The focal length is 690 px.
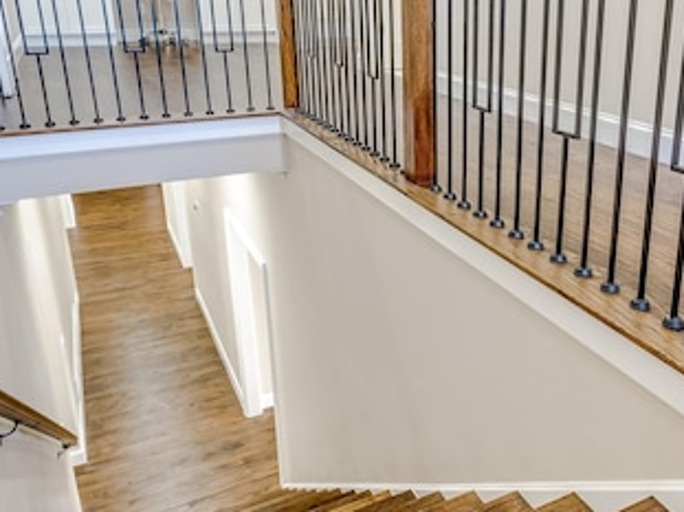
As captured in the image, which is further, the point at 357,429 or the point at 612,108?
the point at 357,429

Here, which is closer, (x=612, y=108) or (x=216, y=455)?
(x=612, y=108)

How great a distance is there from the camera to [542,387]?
68.5 inches

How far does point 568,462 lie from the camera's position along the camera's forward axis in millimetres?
1707

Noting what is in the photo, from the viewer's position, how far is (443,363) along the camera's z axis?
89.7 inches

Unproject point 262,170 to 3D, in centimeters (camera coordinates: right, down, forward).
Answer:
(-39, -45, 371)

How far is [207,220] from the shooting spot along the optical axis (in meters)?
6.46

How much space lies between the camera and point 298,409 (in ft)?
14.7

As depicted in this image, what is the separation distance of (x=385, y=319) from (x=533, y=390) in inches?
39.1

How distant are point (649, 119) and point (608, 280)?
50.4 inches

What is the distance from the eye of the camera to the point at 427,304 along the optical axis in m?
2.30

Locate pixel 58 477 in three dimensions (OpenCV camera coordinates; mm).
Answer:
(-1253, 1006, 3544)

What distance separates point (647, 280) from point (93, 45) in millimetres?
6796

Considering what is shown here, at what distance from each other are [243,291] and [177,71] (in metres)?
1.74

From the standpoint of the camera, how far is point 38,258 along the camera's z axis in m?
4.41

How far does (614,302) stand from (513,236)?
42cm

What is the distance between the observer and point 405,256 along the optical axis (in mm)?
2400

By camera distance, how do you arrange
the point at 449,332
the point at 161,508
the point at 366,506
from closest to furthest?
1. the point at 449,332
2. the point at 366,506
3. the point at 161,508

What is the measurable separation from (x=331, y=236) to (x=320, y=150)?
0.39 meters

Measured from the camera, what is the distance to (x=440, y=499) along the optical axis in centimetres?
228

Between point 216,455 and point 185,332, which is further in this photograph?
point 185,332

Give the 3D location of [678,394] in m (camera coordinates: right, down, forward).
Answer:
(0.62, 0.26, 1.19)

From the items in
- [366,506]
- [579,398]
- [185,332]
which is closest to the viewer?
[579,398]
